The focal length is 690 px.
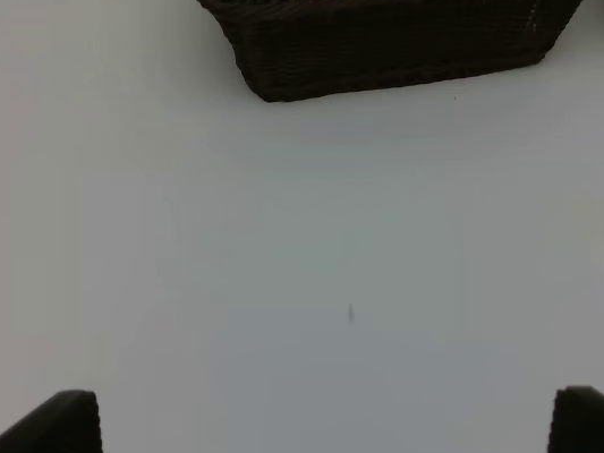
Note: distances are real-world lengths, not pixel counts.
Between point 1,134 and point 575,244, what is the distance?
42.0 cm

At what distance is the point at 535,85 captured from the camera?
0.551 meters

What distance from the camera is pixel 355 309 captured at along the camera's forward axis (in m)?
0.428

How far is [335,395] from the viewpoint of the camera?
39.4 centimetres

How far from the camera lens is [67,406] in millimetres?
110

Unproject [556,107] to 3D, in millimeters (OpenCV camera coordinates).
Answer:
(197, -92, 535)

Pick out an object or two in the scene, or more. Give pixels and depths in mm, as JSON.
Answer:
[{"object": "dark basket", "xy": [391, 48], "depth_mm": 502}]

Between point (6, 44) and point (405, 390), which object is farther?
point (6, 44)

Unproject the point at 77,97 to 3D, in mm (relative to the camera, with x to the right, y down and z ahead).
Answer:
(-176, -101, 548)

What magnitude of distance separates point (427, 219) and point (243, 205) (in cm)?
12.8

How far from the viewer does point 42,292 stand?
44.0 centimetres

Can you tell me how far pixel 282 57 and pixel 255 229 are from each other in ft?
0.410

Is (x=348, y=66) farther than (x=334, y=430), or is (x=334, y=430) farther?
(x=348, y=66)

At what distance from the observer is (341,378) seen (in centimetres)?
40.0

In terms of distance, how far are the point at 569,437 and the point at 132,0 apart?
594 millimetres

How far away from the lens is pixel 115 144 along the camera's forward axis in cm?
51.7

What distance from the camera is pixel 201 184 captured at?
493 millimetres

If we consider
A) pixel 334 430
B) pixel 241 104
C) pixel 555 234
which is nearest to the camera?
pixel 334 430
